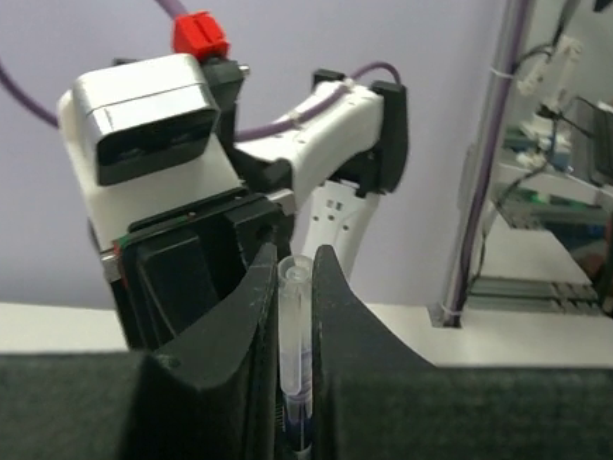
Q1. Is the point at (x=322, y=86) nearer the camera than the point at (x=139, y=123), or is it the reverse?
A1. point at (x=139, y=123)

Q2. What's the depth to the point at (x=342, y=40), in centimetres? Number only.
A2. 73.2

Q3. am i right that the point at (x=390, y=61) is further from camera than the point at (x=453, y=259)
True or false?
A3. False.

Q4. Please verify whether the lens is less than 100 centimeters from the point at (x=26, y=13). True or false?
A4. True.

